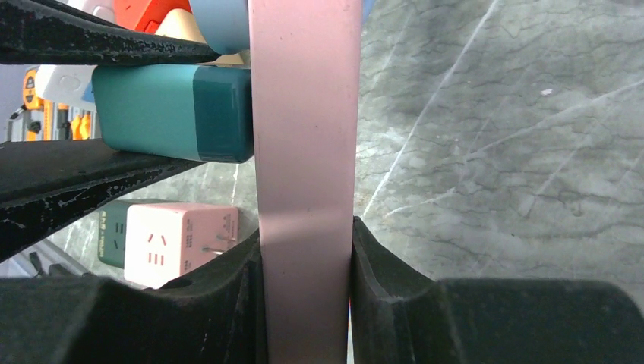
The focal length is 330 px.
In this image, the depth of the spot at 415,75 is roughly 20 cm.
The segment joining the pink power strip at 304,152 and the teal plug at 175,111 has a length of 4 cm.
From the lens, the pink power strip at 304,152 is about 9 cm away.
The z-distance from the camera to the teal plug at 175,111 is 9 cm.
